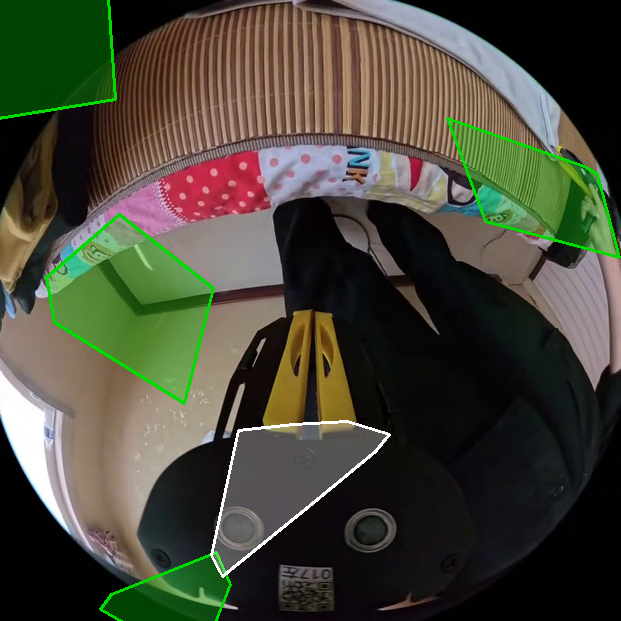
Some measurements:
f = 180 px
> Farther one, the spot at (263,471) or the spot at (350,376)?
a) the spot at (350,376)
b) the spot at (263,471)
a
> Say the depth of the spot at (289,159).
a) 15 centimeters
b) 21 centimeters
a
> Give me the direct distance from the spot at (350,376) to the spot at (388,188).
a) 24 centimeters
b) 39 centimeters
a
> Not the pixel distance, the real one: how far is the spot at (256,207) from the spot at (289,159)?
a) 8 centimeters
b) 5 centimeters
a
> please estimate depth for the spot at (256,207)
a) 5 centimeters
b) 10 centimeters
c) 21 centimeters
c
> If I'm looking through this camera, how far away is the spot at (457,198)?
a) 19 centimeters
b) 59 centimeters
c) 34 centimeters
a
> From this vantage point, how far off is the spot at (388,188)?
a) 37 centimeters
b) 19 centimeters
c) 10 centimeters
b
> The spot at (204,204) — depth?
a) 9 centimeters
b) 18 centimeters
b
